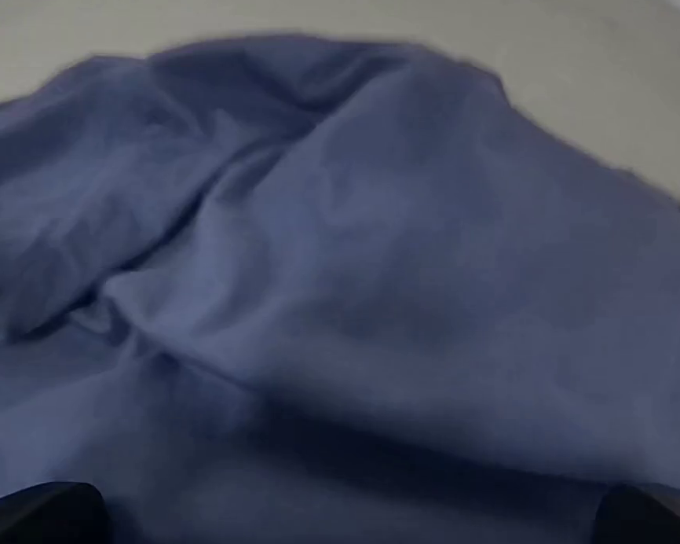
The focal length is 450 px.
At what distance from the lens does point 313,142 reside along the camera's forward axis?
15.6cm

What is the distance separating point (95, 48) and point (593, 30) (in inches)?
16.13

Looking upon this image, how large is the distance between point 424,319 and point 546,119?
171 millimetres

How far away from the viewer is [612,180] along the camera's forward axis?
15.5cm

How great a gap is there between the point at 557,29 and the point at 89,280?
0.384 metres

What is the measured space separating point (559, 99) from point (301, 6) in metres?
0.183

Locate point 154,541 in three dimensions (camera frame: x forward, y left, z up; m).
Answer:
(0.087, 0.044, -0.063)

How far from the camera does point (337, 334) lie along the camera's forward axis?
11.2 centimetres

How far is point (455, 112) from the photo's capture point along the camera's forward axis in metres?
0.171

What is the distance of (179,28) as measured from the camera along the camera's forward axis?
0.815ft

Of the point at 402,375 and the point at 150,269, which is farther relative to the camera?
the point at 150,269

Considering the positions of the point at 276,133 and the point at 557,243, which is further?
the point at 276,133

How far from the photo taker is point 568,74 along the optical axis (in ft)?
0.861

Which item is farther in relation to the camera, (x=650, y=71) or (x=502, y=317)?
(x=650, y=71)

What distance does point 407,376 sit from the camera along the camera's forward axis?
0.347 feet

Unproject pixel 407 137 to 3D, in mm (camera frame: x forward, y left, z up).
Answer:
(159, -25, 50)

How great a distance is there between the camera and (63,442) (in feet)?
0.321

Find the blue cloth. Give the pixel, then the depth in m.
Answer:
[326, 275], 0.124 m
